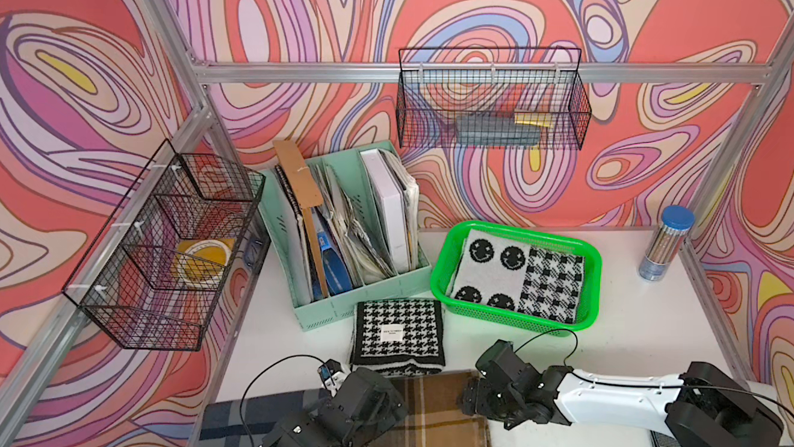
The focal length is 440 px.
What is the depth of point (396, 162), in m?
1.001
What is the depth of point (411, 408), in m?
0.874
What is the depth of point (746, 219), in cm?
102.1
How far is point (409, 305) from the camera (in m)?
1.008
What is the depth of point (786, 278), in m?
0.892
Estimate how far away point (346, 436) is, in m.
0.577
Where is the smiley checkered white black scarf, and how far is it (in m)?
(499, 271), 1.080 m
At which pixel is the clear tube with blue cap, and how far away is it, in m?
(676, 221), 0.981 m
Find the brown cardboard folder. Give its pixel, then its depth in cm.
(310, 198), 81.4 cm
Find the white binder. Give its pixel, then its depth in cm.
(388, 184), 95.3 cm
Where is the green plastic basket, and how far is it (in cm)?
(534, 278), 105.7 cm
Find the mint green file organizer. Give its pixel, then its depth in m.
(347, 227), 0.928 m
